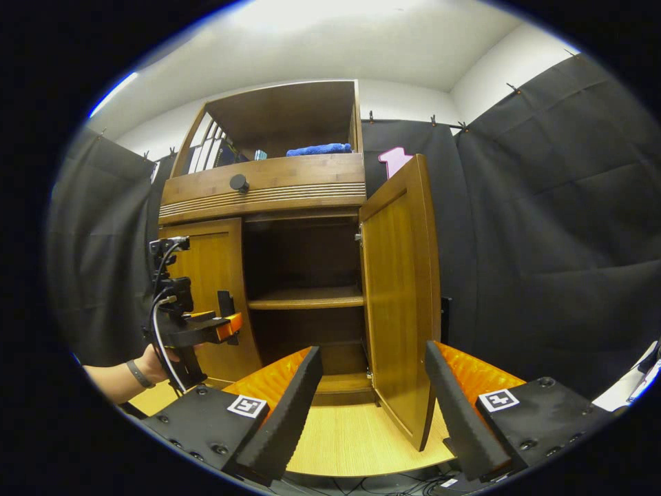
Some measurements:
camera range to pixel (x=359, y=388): 493 millimetres
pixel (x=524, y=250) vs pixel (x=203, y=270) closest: pixel (x=203, y=270)
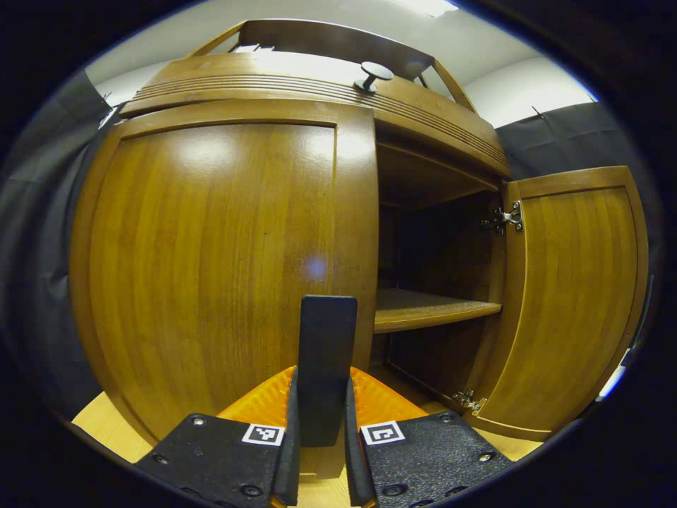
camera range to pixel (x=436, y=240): 417 millimetres
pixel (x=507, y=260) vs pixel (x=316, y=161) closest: pixel (x=316, y=161)
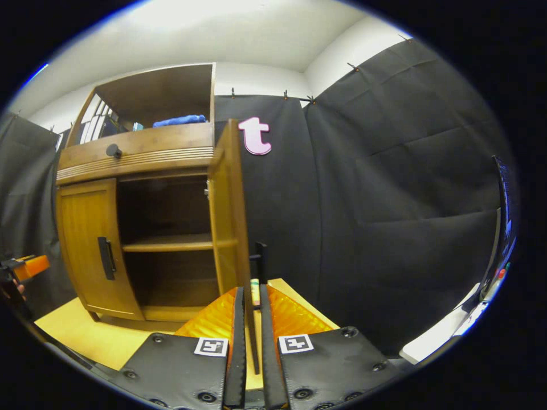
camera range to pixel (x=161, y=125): 446 millimetres
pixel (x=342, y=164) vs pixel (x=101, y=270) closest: pixel (x=101, y=270)
